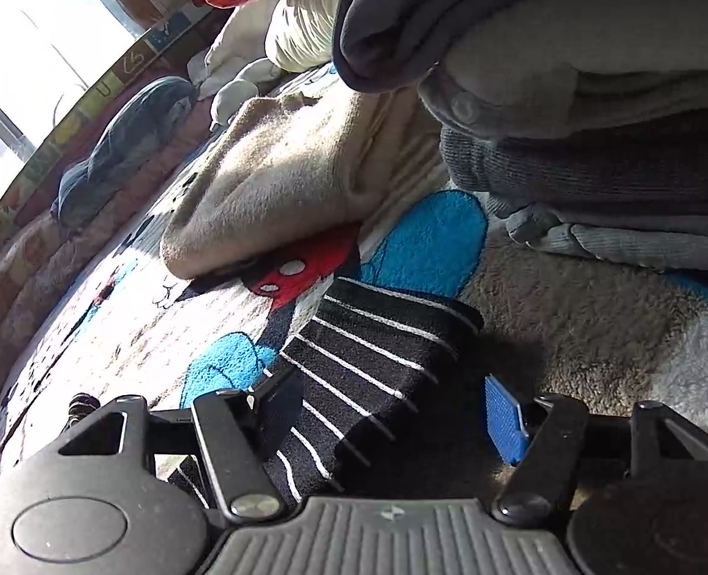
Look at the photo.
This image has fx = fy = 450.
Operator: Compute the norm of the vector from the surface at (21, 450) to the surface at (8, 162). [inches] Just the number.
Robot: 59.4
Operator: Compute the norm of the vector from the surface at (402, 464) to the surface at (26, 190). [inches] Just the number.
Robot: 71.9
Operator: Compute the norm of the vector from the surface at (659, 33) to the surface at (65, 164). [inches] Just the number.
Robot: 70.6
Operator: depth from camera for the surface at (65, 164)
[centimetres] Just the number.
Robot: 140.1
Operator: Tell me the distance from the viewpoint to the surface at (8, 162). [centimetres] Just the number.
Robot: 141.0
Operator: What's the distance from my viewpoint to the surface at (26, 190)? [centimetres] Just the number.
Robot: 138.0
